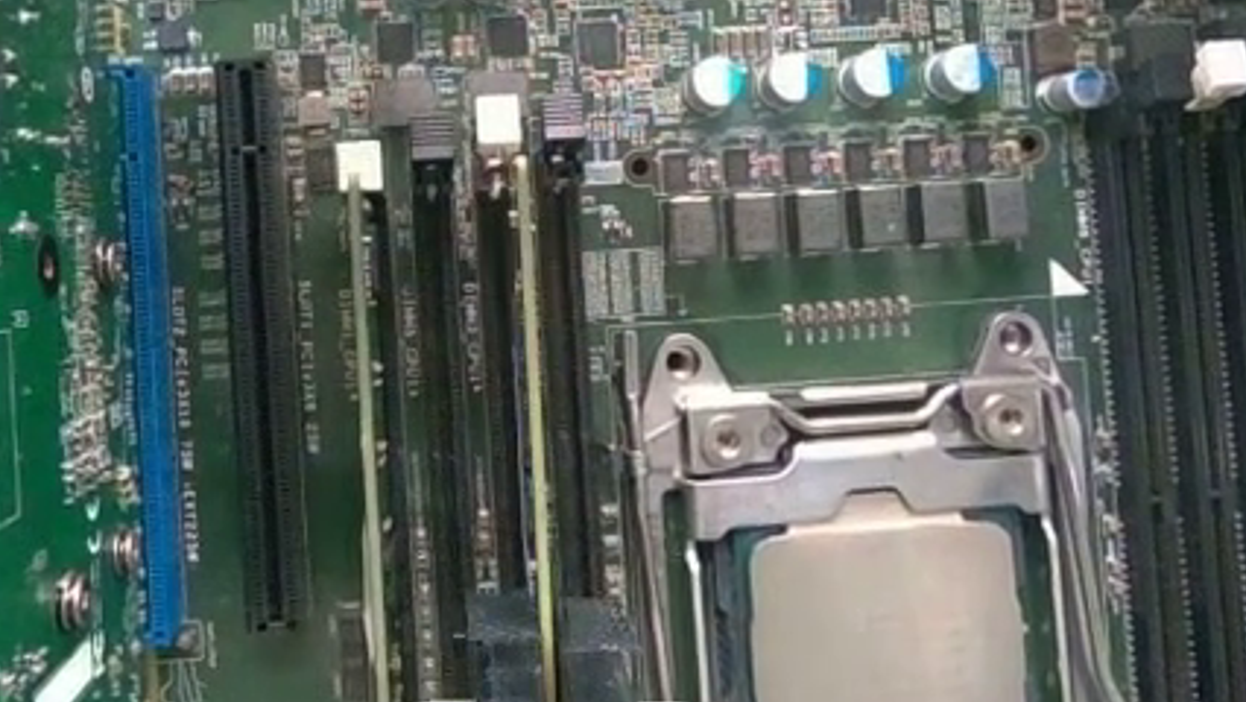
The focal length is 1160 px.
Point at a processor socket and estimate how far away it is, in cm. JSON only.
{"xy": [893, 609], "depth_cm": 18.3}
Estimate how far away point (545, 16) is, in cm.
19.3
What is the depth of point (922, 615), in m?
0.18
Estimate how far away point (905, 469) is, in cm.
18.5
